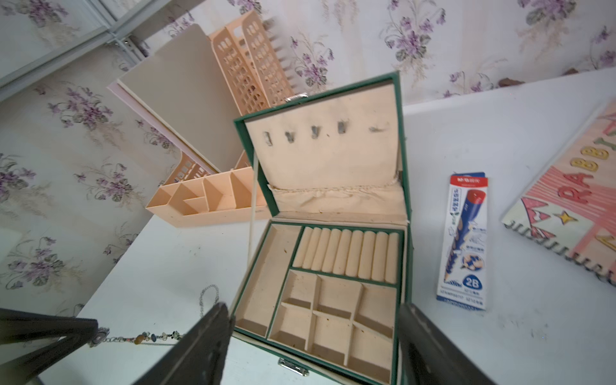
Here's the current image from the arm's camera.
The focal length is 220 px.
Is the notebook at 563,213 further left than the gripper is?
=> No
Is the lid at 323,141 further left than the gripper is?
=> No
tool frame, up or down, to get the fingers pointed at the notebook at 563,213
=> Down
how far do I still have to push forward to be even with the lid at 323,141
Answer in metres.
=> 0.231 m
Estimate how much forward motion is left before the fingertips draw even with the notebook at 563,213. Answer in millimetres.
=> 166 mm
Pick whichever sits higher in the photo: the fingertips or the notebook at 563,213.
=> The notebook at 563,213
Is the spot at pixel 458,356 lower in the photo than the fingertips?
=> Yes
